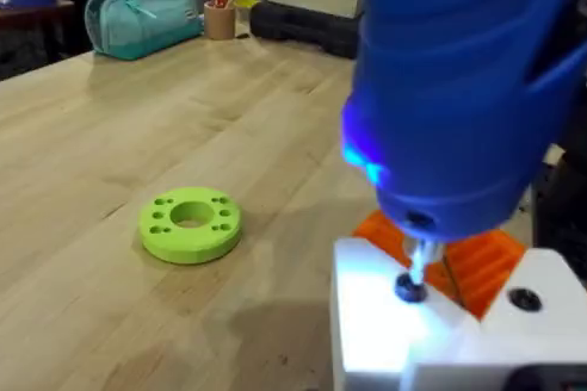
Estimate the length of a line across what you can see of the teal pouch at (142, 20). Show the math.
Real size ≈ 20.3 cm
Endpoints: (88, 31), (197, 10)
Size in the image = √((197 - 88)² + (31 - 10)²) = 111 px
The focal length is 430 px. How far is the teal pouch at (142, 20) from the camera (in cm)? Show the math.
Depth = focal length · real size / size in the image = 430 · 20.3 / 111 = 78.6 cm
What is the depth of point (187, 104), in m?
0.609
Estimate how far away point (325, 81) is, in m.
0.736
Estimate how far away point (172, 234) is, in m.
0.368
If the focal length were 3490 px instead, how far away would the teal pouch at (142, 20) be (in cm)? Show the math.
Depth = focal length · real size / size in the image = 3490 · 20.3 / 111 = 638.3 cm
